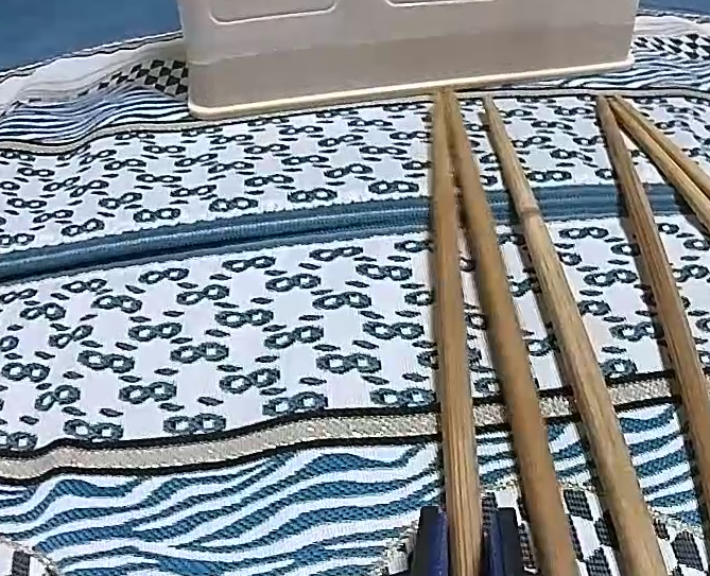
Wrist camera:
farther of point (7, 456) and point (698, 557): point (7, 456)
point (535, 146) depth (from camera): 215 mm
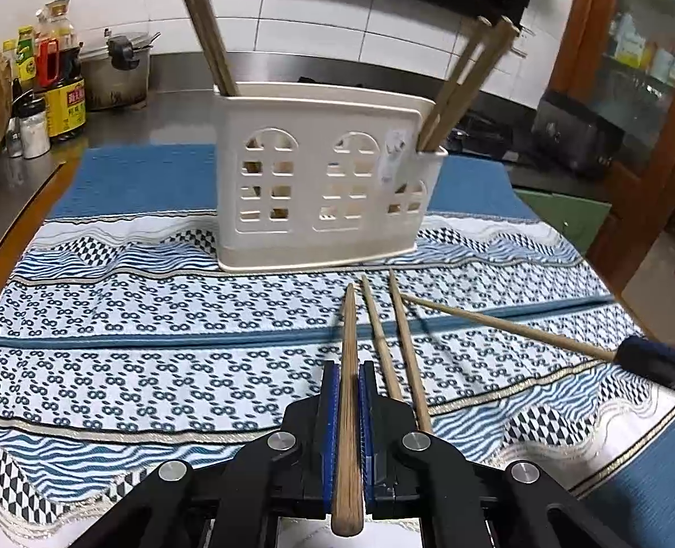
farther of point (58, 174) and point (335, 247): point (58, 174)
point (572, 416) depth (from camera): 222 mm
